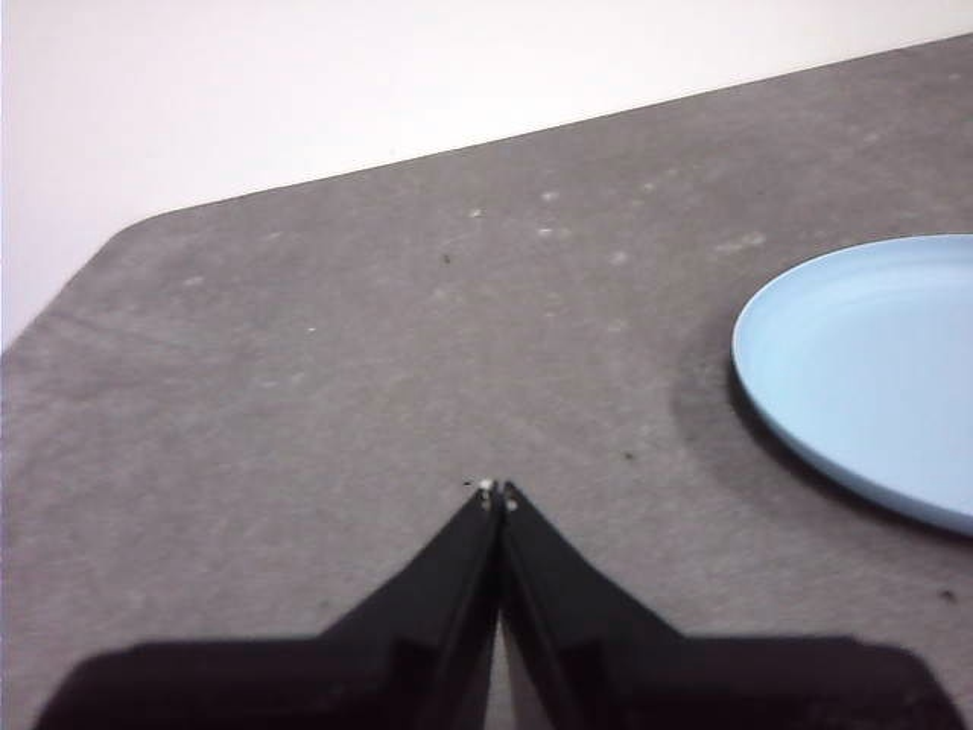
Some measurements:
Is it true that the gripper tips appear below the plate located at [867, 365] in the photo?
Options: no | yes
yes
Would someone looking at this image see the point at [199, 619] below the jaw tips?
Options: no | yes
yes
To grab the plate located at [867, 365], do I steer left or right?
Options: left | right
right
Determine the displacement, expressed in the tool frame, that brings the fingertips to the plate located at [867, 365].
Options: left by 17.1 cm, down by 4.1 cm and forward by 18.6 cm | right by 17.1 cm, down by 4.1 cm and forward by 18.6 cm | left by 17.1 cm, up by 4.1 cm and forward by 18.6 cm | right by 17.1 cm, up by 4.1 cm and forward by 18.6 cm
right by 17.1 cm, down by 4.1 cm and forward by 18.6 cm
